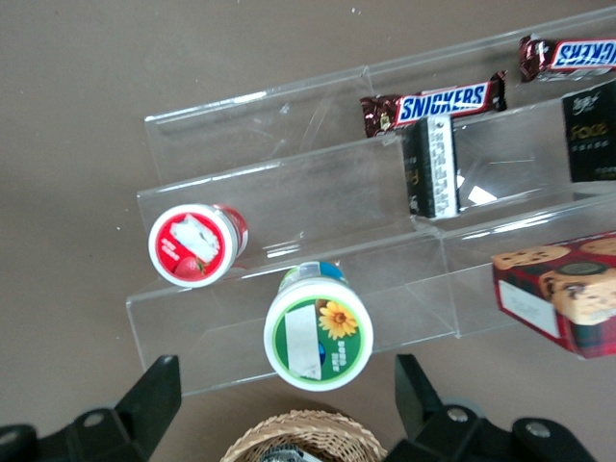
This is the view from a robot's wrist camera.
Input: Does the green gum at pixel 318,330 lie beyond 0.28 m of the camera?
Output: no
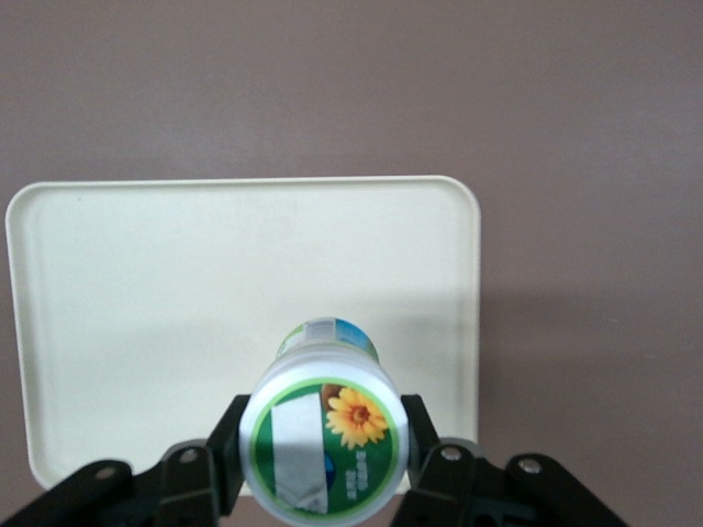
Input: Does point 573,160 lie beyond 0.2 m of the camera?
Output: yes
